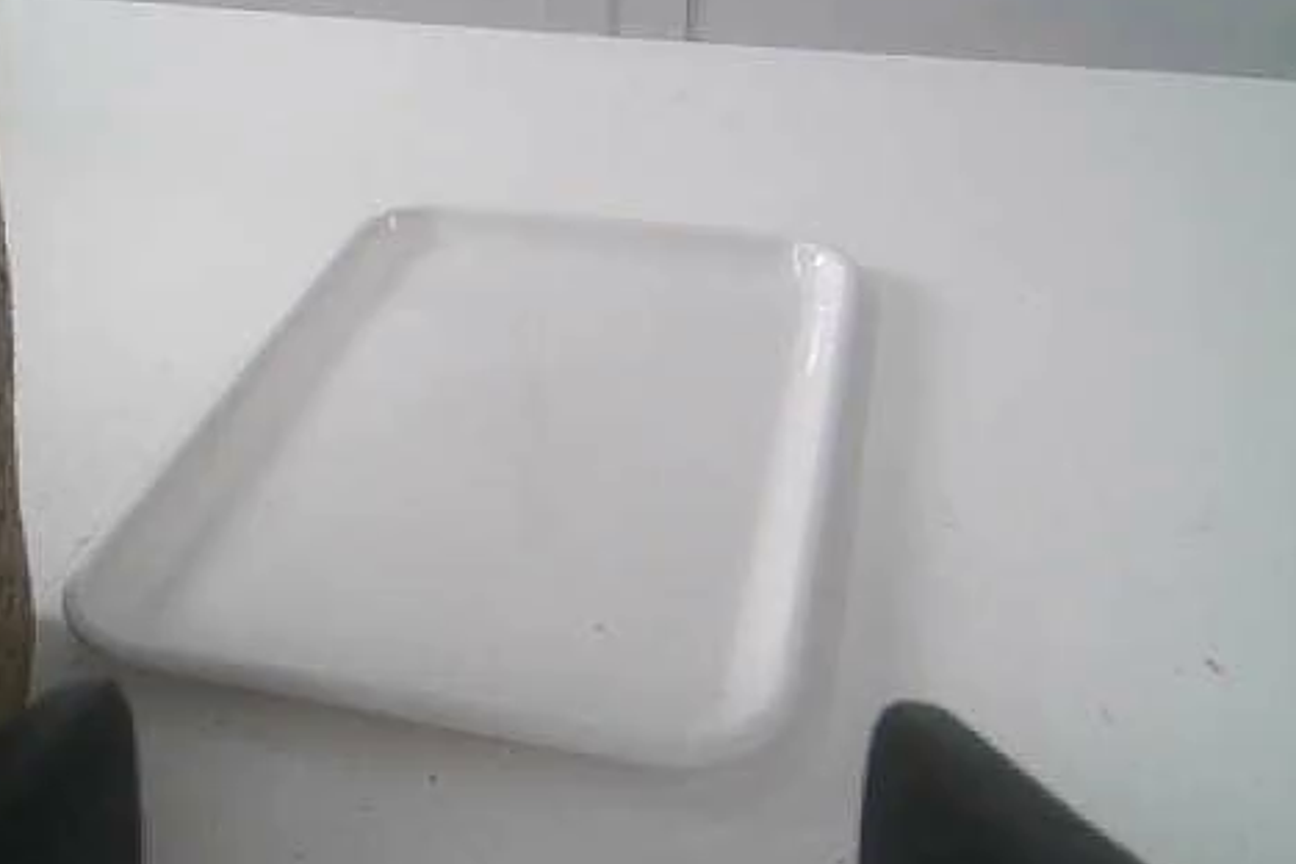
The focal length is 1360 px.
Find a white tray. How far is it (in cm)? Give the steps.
Position in the image: (505, 494)
Endpoints: (206, 420), (824, 518)
Apparent span = √((824 − 206)² + (518 − 420)²) = 626 px
Actual span ≈ 19.8 cm
Distance = focal length × actual span ÷ apparent span = 1360 × 19.8 ÷ 626 = 43.0 cm
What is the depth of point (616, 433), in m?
0.43
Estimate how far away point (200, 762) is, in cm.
33.5
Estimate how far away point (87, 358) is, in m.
0.48
